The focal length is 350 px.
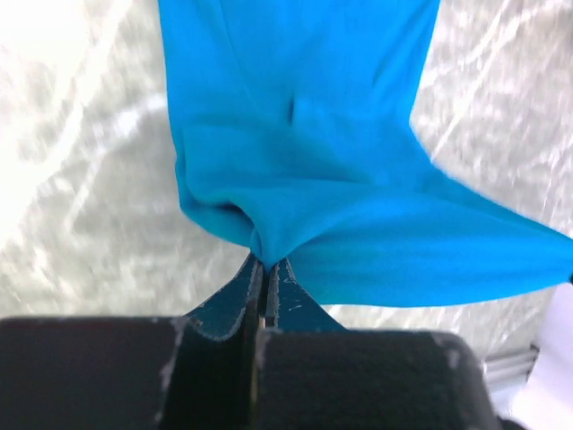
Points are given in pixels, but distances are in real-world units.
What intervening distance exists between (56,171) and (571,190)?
0.65 metres

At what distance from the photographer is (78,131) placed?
0.699 ft

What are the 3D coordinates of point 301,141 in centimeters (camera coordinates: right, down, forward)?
(1.1, -5.5, 26.4)

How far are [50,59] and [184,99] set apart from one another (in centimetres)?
7.5

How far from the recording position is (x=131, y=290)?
260mm

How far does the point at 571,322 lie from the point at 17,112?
0.82 metres

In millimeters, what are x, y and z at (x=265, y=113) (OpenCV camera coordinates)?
(-15, -74, 257)

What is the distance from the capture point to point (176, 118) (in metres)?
0.23

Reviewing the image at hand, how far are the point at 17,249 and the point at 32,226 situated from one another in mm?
18

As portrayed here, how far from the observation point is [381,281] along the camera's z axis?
0.19 meters

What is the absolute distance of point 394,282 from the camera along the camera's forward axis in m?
0.20

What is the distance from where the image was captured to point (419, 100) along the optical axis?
1.085ft

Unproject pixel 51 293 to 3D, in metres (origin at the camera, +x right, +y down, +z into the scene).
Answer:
(-0.159, 0.053, 0.235)

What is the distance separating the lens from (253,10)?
9.15 inches

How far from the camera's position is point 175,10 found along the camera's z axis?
21.2 cm

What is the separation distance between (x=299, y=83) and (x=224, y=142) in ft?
0.24

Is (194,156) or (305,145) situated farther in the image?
(305,145)

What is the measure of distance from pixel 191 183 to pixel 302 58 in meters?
0.13

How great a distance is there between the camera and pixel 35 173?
0.687 ft

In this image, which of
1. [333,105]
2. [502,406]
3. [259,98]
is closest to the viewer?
[259,98]

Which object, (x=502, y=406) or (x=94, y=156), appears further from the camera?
(x=502, y=406)

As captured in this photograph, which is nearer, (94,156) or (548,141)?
(94,156)

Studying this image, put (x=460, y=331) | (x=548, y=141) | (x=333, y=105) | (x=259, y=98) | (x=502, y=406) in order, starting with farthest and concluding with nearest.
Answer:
1. (x=502, y=406)
2. (x=460, y=331)
3. (x=548, y=141)
4. (x=333, y=105)
5. (x=259, y=98)
